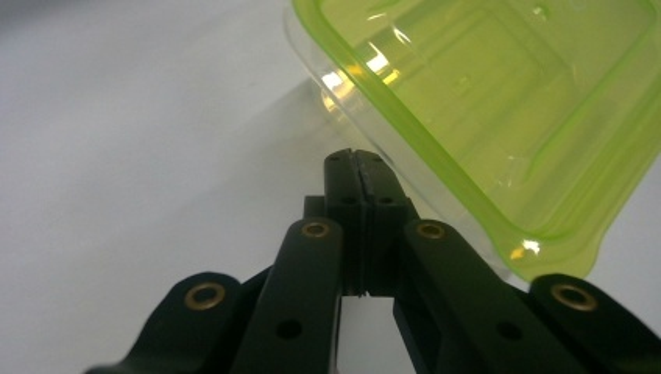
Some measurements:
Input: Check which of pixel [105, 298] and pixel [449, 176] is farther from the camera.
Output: pixel [449, 176]
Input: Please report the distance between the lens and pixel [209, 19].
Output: Roughly 5.4 inches from the viewpoint.
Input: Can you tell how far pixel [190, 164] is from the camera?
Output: Depth: 4.7 inches.
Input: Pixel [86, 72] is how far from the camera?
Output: 4.7 inches.
